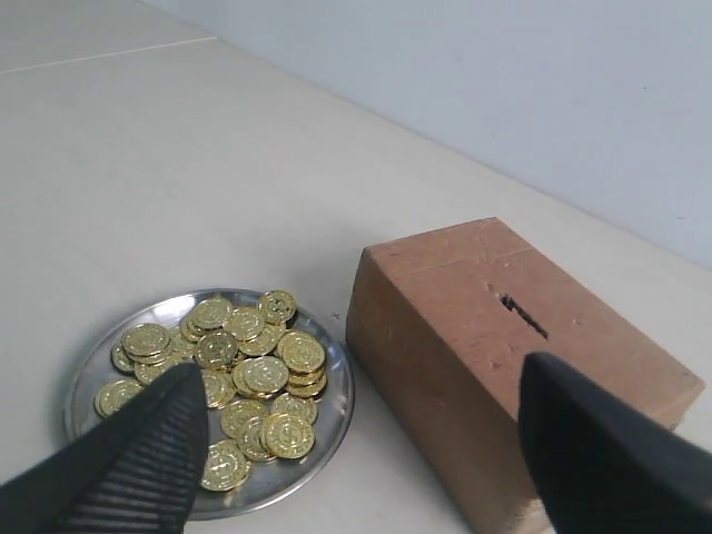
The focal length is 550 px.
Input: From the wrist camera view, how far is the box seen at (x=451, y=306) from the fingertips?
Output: About 25.5 cm from the box.
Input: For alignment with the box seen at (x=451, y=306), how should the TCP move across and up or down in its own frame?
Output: Move the gripper 6.6 cm right and 9.3 cm down.
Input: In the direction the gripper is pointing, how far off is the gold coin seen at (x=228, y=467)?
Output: Around 19.2 cm forward.
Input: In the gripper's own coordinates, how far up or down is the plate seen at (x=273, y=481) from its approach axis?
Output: The gripper should go 20.0 cm down.
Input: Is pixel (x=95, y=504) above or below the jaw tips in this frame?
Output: In the frame, pixel (x=95, y=504) is below the jaw tips.
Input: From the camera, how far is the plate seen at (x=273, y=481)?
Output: About 36.5 cm.
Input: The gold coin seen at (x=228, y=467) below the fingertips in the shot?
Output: Yes.
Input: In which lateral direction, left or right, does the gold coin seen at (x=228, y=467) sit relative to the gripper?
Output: Left, that's it.
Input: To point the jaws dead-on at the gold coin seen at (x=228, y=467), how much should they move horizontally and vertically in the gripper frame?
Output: Shift 8.3 cm left and 19.2 cm down.
